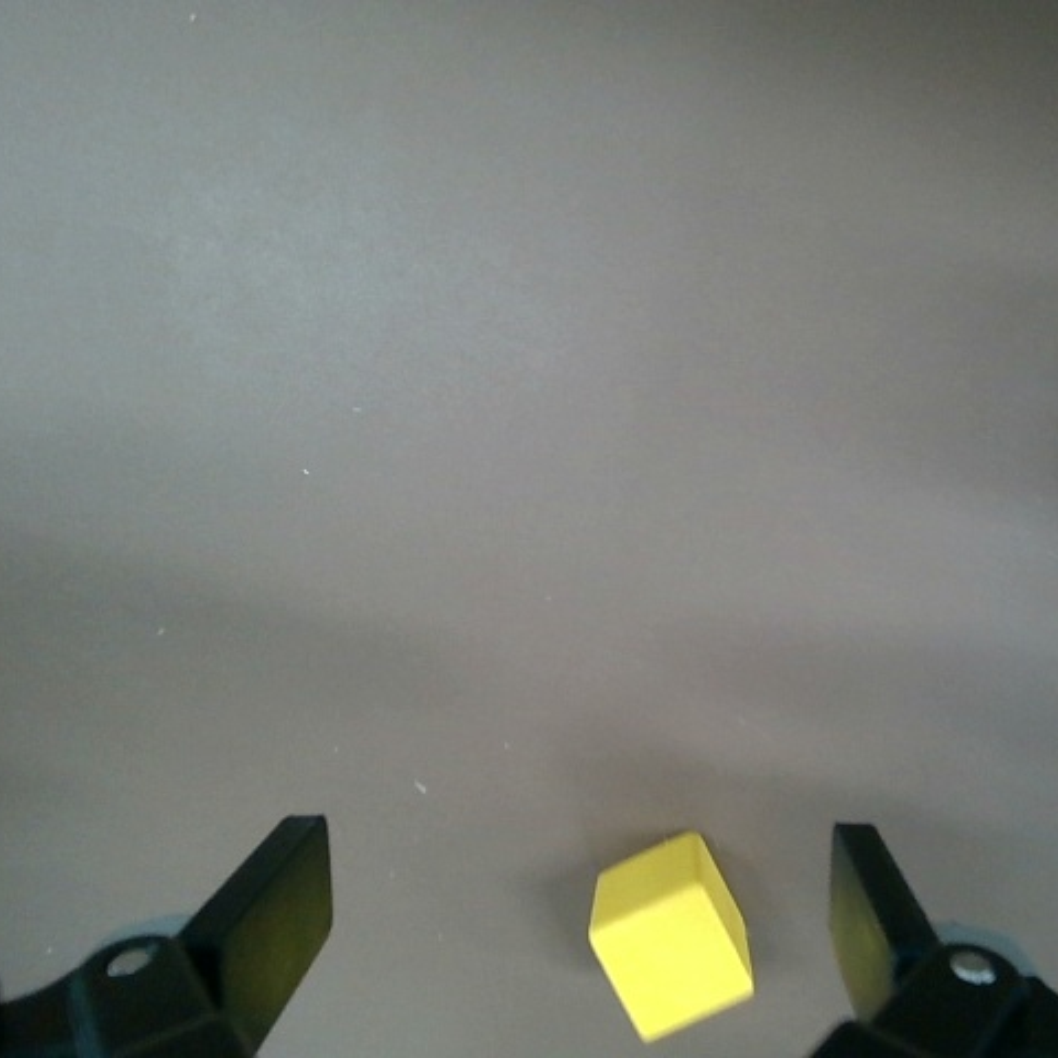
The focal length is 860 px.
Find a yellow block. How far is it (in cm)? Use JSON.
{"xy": [666, 920], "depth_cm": 32.3}
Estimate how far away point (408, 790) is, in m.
0.371
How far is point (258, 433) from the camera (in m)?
0.358
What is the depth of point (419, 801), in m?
0.372
